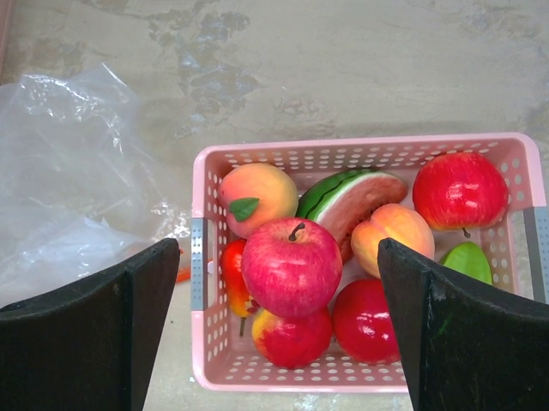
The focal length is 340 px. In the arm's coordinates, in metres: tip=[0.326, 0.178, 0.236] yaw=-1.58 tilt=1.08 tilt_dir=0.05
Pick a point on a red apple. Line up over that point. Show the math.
Red apple: pixel (292, 265)
Going straight down, the gripper lands at: (292, 255)
Error right in the picture ≈ 0.000 m
Error up in the picture ≈ -0.007 m
Picture right, in the arm's axes = (cos(yaw), sin(yaw)) = (cos(-1.58), sin(-1.58)) = (-0.009, -1.000)
Picture up, in the arm's axes = (-sin(yaw), cos(yaw)) = (1.000, -0.009)
Move = error right * picture right + error up * picture up = 0.000 * (-0.009, -1.000) + (-0.007) * (1.000, -0.009) = (-0.007, 0.000) m
Target = tip + move = (0.326, 0.178) + (-0.007, 0.000) = (0.319, 0.178) m
Length of the move = sqrt((-0.007)^2 + 0.000^2) = 0.007 m
Lined up before moving (within 0.02 m)? 0.007 < 0.02, so yes
